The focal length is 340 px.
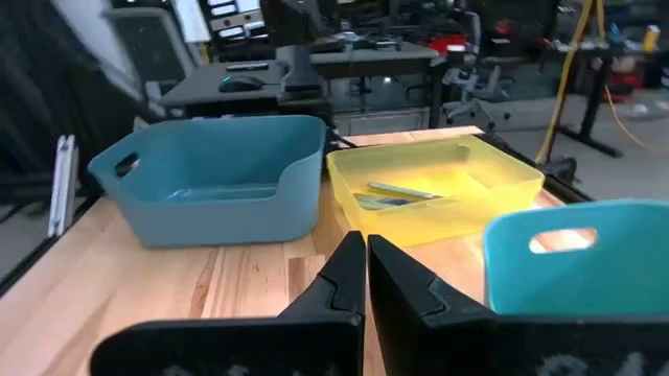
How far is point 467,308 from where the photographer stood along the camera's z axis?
0.201 ft

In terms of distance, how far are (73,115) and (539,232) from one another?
628 mm

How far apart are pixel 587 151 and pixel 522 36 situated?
1295 mm

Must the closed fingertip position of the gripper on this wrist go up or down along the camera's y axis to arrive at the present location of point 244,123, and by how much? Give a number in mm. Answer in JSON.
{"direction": "up", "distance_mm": 117}

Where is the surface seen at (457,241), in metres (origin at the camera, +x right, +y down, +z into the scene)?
(0.147, 0.069, 0.431)

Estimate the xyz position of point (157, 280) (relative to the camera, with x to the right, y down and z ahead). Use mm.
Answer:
(-213, 108, 389)

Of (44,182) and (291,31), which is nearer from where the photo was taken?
(291,31)

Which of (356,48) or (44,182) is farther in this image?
(356,48)

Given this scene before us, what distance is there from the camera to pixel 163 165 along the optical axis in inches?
21.10

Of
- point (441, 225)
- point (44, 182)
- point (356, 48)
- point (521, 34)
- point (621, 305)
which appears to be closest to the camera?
point (621, 305)

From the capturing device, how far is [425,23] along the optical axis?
2.58 metres

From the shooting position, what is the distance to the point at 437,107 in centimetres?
275.6

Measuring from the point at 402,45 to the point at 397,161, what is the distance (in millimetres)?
593

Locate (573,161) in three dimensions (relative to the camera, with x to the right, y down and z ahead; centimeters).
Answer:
(38.2, -4.3, 55.4)

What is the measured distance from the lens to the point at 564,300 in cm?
30.4

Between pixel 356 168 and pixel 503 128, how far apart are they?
10.208 ft

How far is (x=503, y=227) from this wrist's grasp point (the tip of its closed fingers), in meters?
0.19

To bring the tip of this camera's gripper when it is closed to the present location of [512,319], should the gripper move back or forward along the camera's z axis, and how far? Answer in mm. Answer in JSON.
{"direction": "back", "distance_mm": 73}

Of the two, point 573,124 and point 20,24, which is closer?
point 20,24

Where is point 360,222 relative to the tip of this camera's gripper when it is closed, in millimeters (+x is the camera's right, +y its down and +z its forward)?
(11, 24, 291)

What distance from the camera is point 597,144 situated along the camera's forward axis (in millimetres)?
2768

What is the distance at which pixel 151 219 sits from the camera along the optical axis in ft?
1.32

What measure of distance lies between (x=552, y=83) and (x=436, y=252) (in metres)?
3.94

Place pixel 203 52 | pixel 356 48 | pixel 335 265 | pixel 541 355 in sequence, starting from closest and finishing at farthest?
1. pixel 541 355
2. pixel 335 265
3. pixel 356 48
4. pixel 203 52

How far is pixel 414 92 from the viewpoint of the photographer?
150.57 inches

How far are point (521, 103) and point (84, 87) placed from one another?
3854mm

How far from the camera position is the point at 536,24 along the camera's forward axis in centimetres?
200.2
